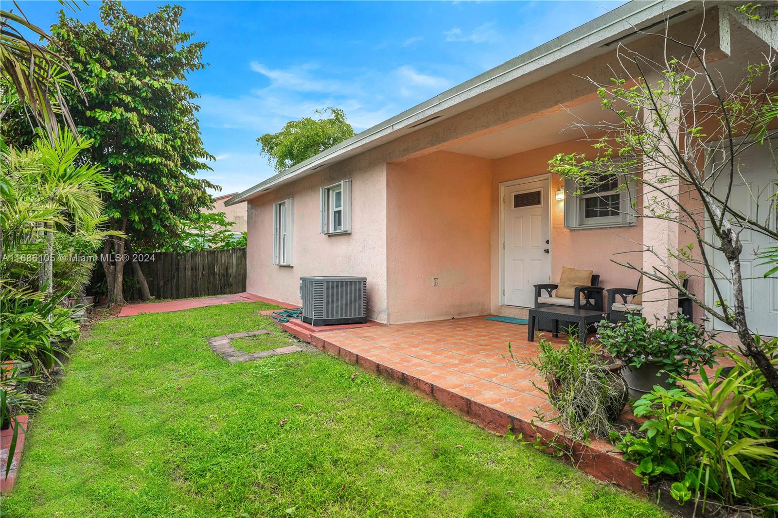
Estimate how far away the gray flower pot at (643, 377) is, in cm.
240.0
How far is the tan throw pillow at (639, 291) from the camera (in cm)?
452.0
